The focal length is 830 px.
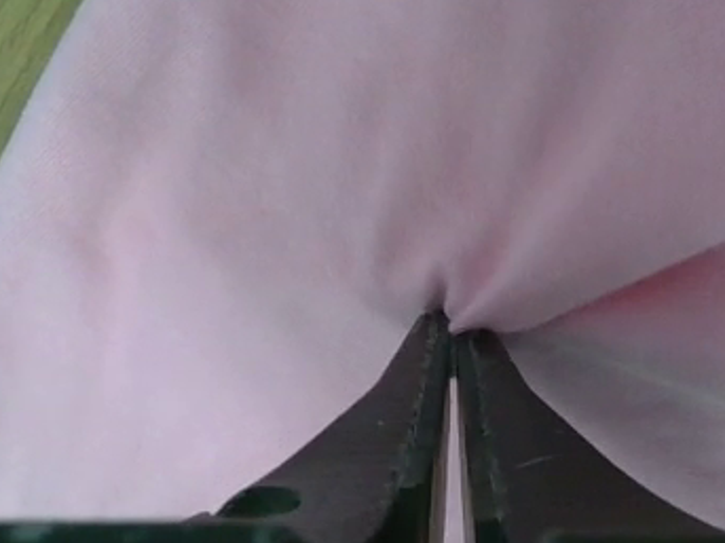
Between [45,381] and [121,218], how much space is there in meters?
0.07

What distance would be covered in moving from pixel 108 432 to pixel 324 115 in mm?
133

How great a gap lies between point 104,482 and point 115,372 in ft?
0.15

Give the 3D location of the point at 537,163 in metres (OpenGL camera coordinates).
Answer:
(0.032, 0.021, -0.147)

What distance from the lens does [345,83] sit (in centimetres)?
16.3

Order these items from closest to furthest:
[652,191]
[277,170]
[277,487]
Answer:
[277,487] → [652,191] → [277,170]

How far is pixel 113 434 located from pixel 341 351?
0.10m

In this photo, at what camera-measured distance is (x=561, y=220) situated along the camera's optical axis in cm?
14.7

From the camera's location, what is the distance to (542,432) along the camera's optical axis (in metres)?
0.09

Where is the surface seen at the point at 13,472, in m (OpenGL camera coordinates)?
(-0.118, -0.067, -0.275)

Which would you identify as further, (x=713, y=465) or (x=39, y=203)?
(x=39, y=203)

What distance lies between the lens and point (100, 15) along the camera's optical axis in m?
0.18

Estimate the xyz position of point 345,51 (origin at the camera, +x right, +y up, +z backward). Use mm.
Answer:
(-4, 44, -160)

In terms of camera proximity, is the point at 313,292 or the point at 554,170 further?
the point at 313,292

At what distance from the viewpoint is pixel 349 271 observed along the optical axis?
0.592 ft

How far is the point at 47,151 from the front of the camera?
0.648ft

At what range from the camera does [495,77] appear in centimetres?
14.6

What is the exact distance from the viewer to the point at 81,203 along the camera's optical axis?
20.5cm

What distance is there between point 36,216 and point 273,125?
0.07 metres

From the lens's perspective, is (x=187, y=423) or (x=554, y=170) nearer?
(x=554, y=170)

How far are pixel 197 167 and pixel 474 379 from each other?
101 millimetres

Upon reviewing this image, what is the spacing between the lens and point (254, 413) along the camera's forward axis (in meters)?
0.21

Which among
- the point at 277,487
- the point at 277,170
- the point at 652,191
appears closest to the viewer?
the point at 277,487
